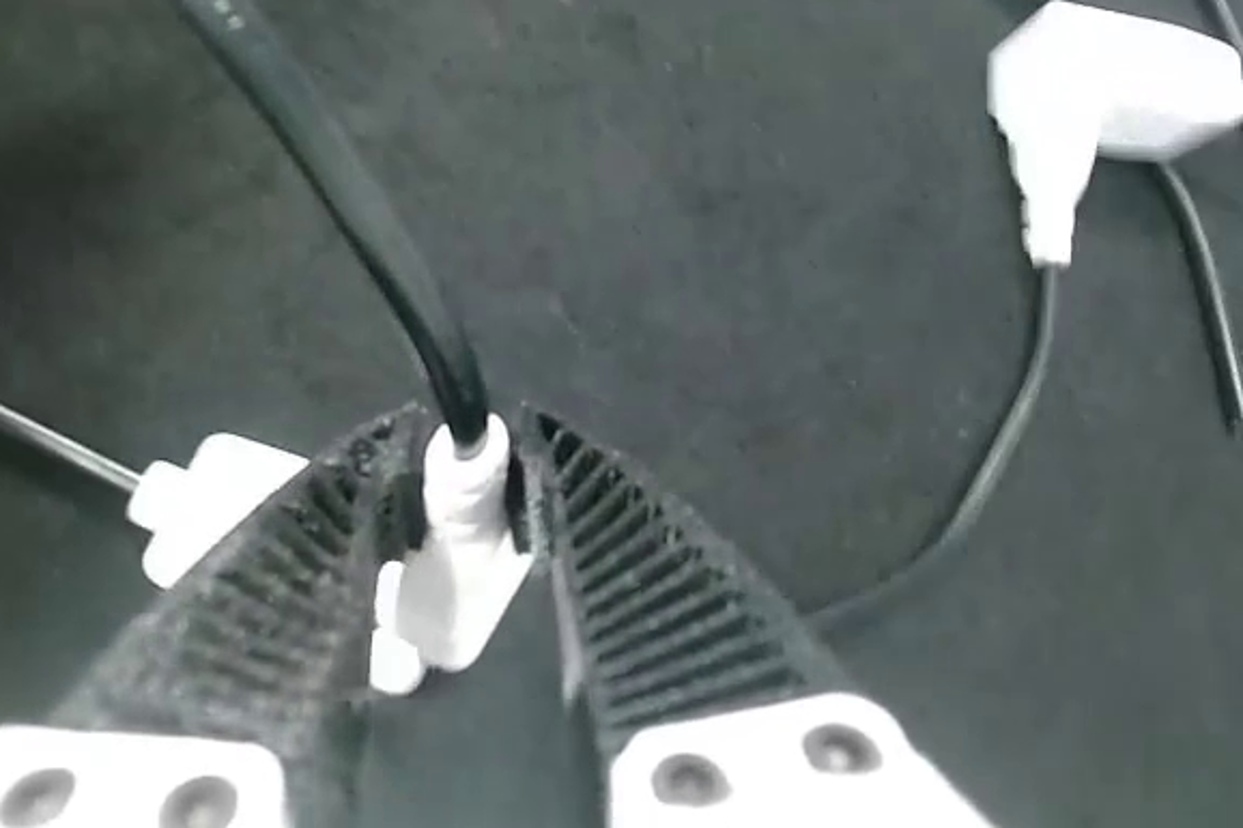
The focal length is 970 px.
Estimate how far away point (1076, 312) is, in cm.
23.7
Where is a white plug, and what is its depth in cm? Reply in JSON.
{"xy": [1087, 82], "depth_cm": 23.0}
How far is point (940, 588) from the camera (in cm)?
20.7
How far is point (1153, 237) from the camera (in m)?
0.25
